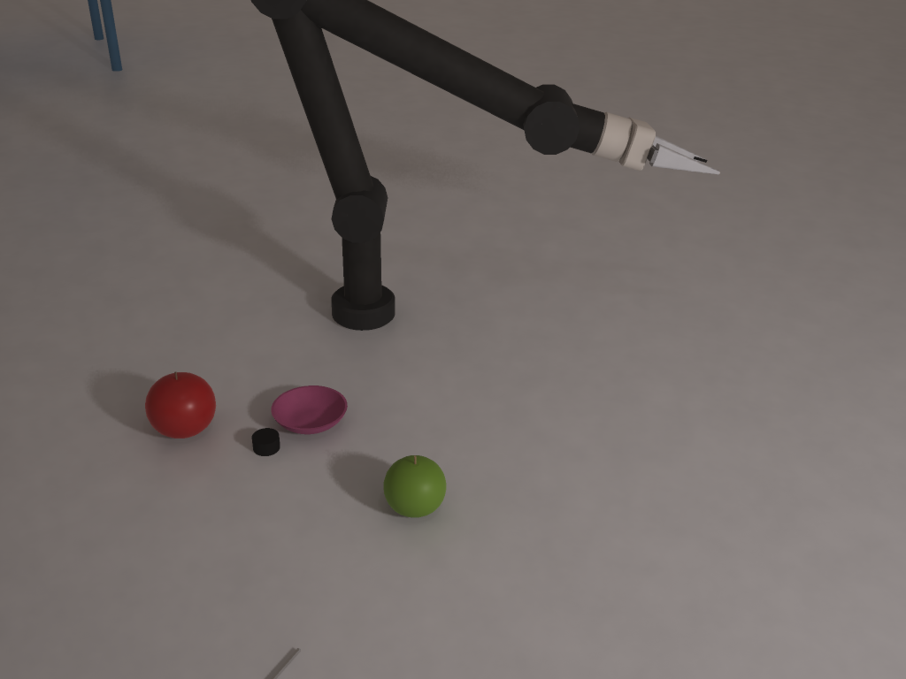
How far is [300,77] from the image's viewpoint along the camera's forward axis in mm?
1182

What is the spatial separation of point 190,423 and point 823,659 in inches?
29.00

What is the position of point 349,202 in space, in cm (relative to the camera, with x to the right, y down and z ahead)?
(-14.3, -19.1, 125.6)

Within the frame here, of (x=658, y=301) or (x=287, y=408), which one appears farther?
(x=658, y=301)

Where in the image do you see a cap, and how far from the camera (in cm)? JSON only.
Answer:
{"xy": [265, 442], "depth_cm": 109.5}

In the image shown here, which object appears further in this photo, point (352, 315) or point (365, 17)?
point (352, 315)

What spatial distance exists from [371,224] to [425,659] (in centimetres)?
63.3

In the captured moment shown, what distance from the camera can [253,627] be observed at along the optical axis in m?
0.879

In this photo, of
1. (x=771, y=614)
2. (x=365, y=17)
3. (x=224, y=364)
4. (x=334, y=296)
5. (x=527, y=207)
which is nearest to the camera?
(x=771, y=614)

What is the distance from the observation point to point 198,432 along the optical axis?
111.4 cm

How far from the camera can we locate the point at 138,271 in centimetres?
150.3

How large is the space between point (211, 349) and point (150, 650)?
53.4cm

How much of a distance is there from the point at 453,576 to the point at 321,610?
14.0 cm

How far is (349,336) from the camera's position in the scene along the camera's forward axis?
1.345 metres

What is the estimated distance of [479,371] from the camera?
1.272 meters

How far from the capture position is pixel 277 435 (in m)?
1.107

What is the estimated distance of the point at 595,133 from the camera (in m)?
1.220

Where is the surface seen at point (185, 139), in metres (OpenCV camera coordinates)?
(-0.609, -0.456, 2.058)
